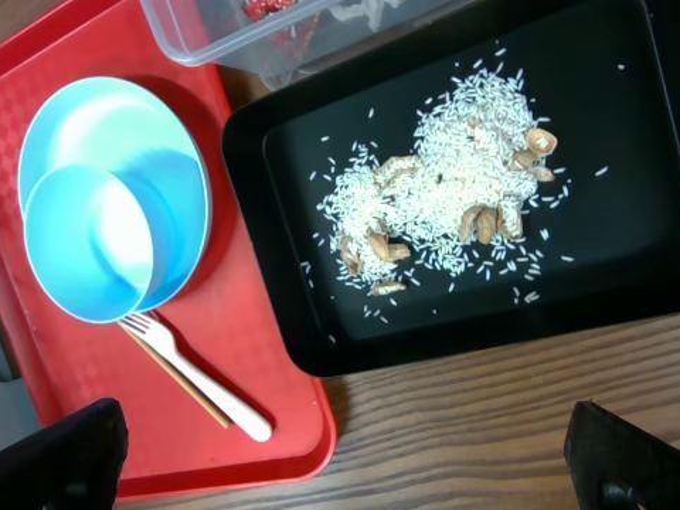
**Guess how far pixel (97, 383) is from the lens. Tell me briefly.**
From the lens, pixel (97, 383) is about 427 millimeters away.

**I'd like the distance from the camera to pixel (631, 390). Tell me briefly.**
Looking through the camera, pixel (631, 390) is about 288 millimeters away.

**Which sits in front relative to the camera, pixel (665, 118) or pixel (159, 123)? Tell me briefly.**
Out of pixel (665, 118) and pixel (159, 123), closest to the camera is pixel (665, 118).

**At what distance from the camera does pixel (486, 286) appear? Tell me briefly.**
In camera coordinates, pixel (486, 286) has a depth of 302 millimeters.

**What distance separates pixel (486, 286) from pixel (622, 434)? Tell me briefly.**
The distance from pixel (486, 286) to pixel (622, 434) is 231 millimeters.

